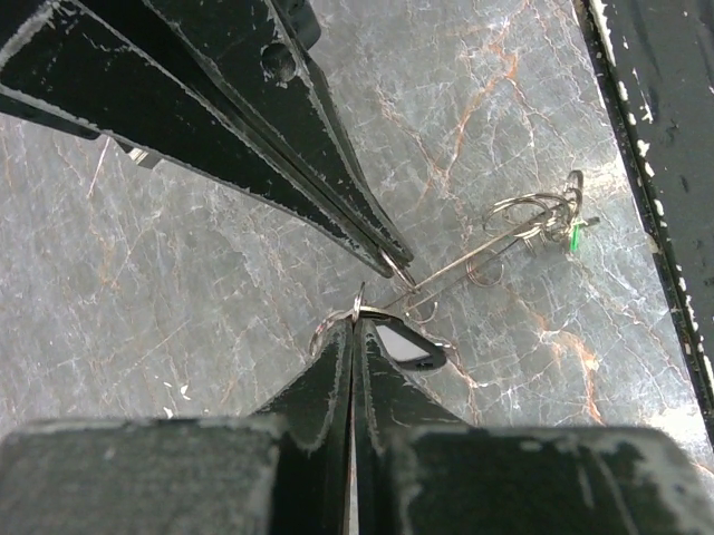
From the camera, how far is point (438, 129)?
Approx. 301 mm.
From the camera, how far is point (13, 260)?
Approx. 473 mm.
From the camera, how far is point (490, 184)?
Approx. 286 mm.
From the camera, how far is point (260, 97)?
Approx. 112 mm.
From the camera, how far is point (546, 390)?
Approx. 267 mm.
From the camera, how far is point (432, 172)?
Approx. 301 mm.
